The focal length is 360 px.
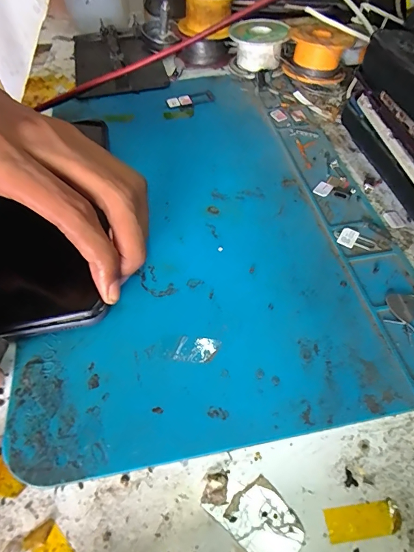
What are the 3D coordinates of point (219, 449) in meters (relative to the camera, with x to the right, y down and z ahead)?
(0.005, 0.067, 0.141)

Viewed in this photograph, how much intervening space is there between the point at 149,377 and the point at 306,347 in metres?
0.071

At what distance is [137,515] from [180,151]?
22.0 cm

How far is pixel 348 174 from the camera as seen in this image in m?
0.240

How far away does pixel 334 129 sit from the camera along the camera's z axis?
273mm

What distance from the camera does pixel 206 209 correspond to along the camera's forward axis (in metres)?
0.223

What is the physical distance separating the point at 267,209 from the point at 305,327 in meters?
0.082

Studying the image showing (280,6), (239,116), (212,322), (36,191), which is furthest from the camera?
(280,6)

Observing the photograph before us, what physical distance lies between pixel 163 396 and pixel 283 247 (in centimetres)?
10.2

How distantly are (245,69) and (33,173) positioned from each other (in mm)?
253

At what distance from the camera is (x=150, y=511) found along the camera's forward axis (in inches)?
5.12

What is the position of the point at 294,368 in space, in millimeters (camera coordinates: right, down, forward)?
(38, 41, 159)

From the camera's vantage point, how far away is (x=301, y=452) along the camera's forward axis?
0.141m

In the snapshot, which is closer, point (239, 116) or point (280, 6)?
point (239, 116)

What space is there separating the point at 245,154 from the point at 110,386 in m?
0.180

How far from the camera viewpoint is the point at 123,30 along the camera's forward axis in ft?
1.224

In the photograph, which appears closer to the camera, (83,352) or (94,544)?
(94,544)

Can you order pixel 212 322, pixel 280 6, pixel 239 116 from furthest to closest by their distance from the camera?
pixel 280 6 > pixel 239 116 > pixel 212 322

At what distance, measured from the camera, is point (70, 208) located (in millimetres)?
149

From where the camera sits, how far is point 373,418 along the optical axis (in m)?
0.147

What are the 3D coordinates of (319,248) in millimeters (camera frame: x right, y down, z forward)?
(62, -15, 201)

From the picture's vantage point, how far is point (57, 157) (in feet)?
0.513

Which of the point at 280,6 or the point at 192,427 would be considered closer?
the point at 192,427
